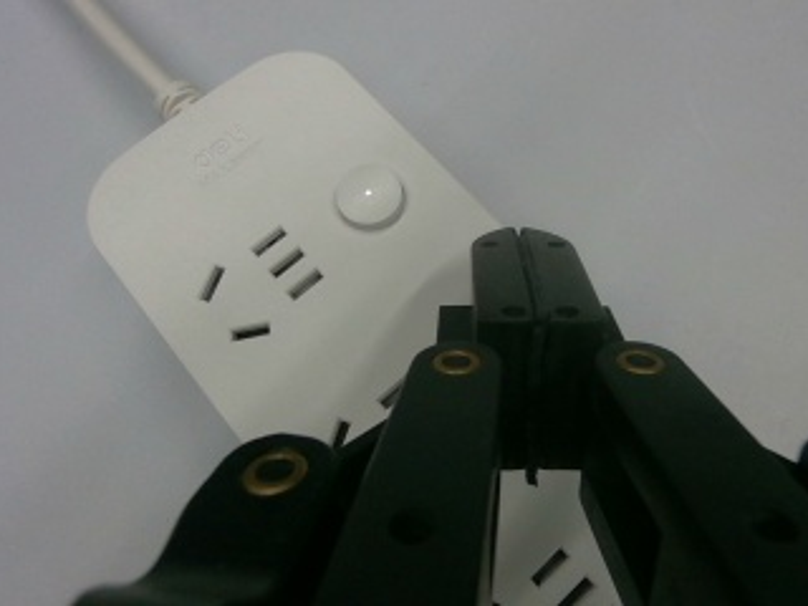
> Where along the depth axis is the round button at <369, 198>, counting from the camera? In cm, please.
Roughly 11.5cm
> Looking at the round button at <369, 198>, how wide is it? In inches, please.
Roughly 0.6in
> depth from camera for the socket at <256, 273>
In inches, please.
Roughly 4.4in
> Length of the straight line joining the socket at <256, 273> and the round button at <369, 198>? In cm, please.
Roughly 2.8cm
